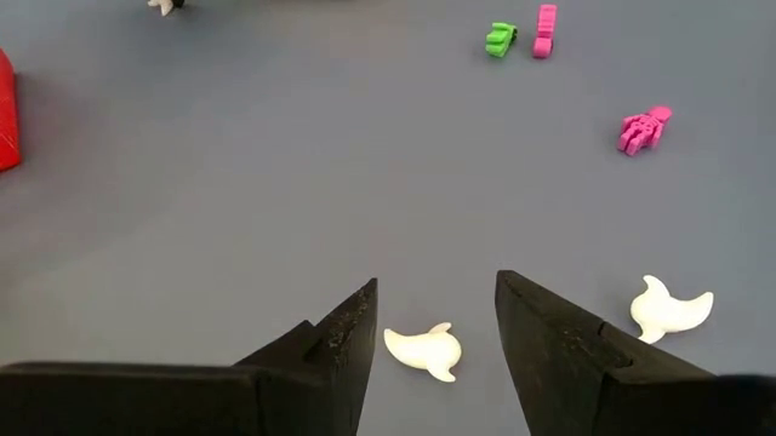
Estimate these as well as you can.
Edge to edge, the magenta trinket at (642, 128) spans 19mm.
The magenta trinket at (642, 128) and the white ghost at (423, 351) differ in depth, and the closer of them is the white ghost.
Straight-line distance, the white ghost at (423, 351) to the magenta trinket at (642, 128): 164mm.
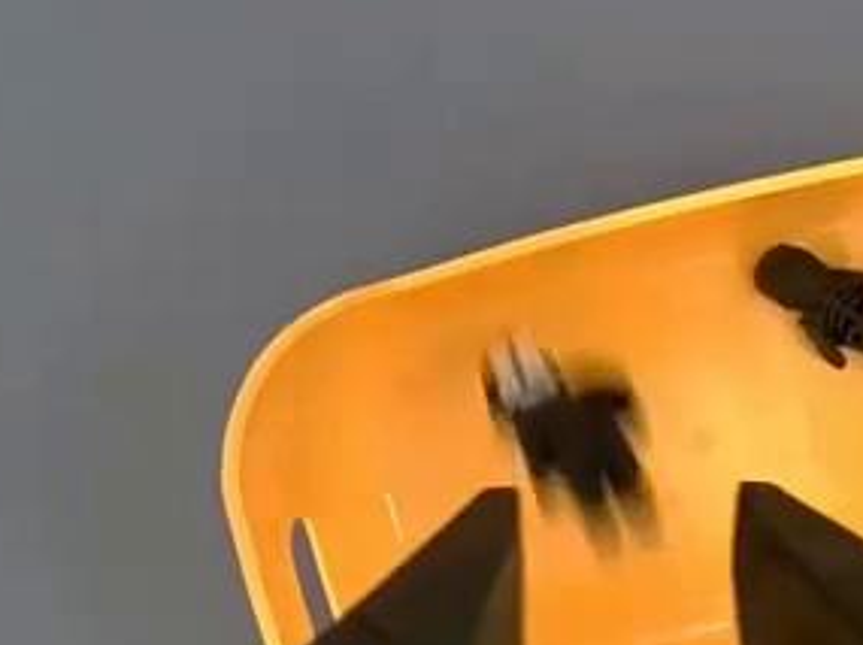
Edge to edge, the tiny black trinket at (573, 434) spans 26mm.
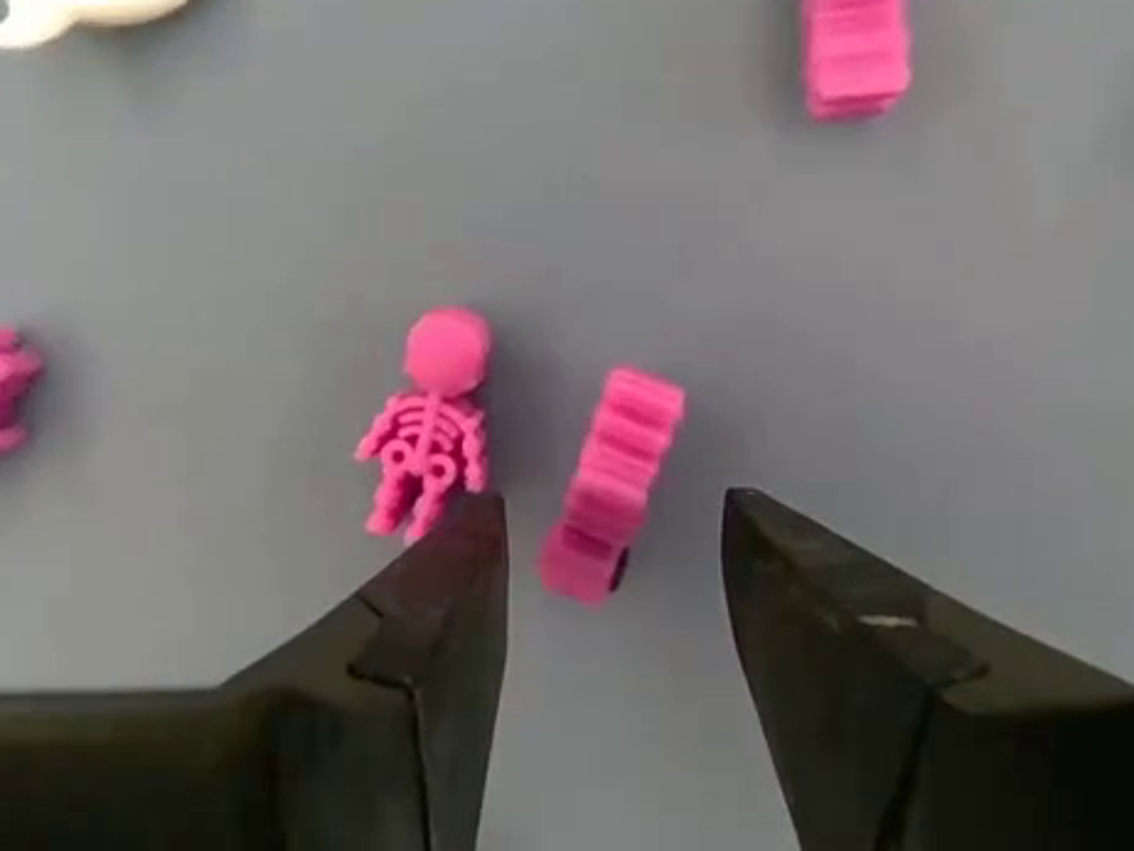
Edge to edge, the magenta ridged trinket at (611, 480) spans 10mm.
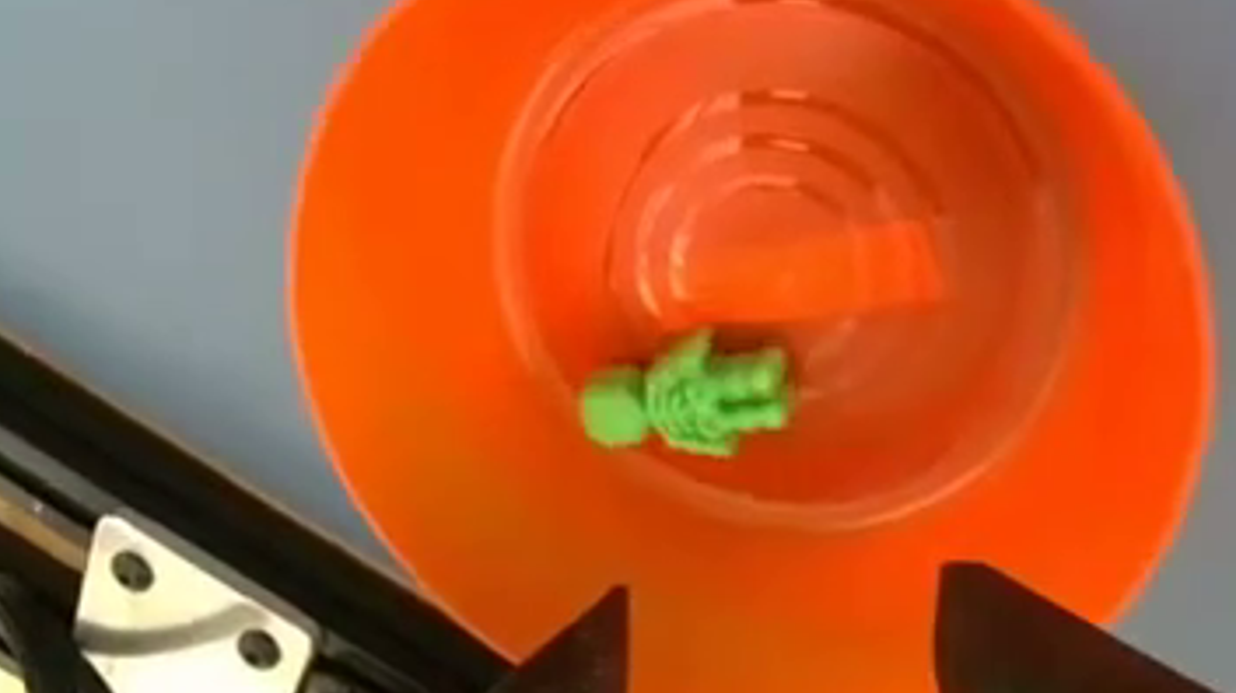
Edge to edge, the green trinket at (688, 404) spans 20mm.
